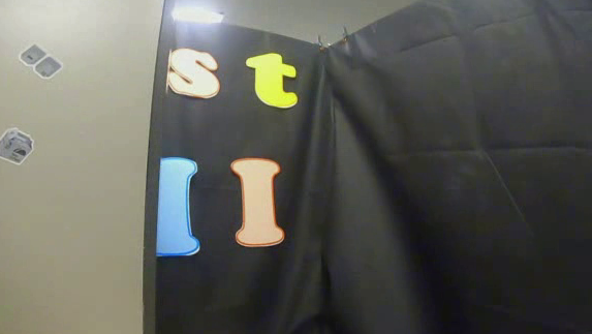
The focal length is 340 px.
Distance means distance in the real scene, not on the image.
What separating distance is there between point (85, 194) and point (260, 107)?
0.84 meters

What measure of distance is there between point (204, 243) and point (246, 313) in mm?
299

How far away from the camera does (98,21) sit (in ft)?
1.12

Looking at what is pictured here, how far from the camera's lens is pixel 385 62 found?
3.334 ft

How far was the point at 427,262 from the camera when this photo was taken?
0.78m

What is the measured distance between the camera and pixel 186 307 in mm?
804

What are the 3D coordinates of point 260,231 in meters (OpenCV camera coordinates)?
(-0.106, 0.222, 0.983)

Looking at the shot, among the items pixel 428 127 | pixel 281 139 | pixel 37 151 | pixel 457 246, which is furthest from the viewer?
pixel 281 139

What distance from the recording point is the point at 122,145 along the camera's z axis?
1.146ft

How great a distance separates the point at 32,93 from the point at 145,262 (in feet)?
0.91

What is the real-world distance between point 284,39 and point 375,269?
102.0 centimetres

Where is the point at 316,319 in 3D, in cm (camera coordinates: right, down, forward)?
(9.7, 56.6, 100.0)

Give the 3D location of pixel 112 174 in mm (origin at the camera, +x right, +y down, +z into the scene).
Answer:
(-211, 3, 338)

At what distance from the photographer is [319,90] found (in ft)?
4.15

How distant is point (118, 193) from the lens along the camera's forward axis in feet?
1.11

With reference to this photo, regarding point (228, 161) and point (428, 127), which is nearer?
point (428, 127)

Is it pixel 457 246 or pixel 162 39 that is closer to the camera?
pixel 162 39

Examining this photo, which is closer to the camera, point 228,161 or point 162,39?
point 162,39

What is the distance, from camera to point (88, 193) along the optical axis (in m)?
0.32

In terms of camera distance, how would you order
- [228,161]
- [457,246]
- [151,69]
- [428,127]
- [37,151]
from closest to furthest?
1. [37,151]
2. [151,69]
3. [457,246]
4. [428,127]
5. [228,161]

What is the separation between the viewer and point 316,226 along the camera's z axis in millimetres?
1102

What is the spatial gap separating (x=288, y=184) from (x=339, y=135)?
28.3cm

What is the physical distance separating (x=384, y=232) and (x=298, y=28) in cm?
107.7
